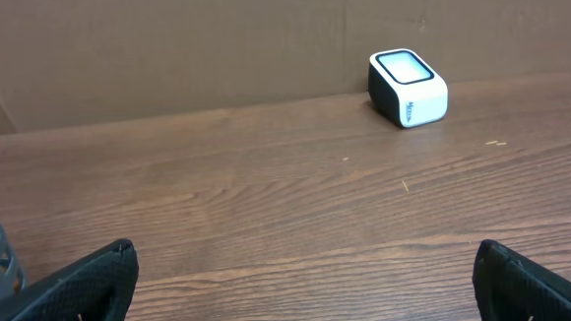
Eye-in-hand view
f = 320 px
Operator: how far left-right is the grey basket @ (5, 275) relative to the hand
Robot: Around 217 millimetres left.
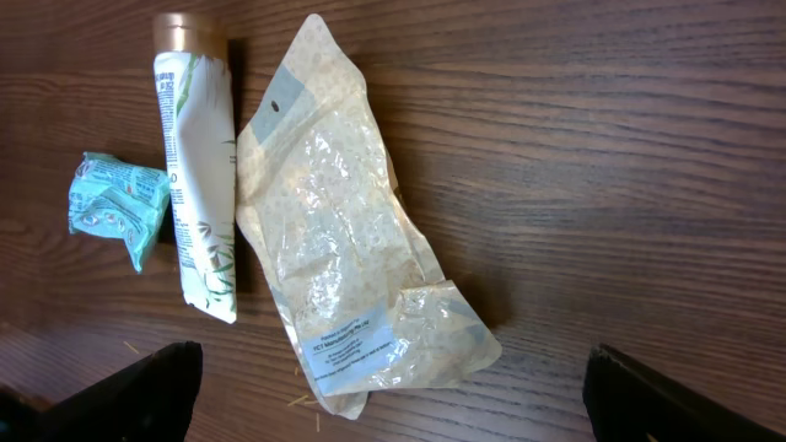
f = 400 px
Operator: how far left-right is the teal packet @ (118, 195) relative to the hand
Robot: Around 227 millimetres left.
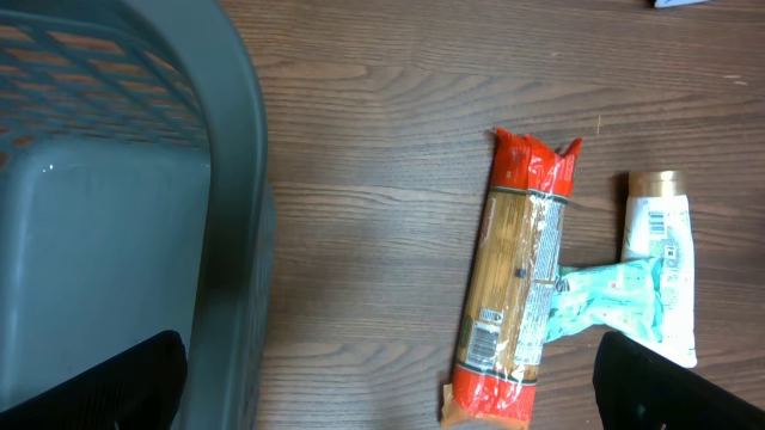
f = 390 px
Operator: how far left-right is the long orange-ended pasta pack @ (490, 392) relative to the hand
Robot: Around 104 millimetres right.
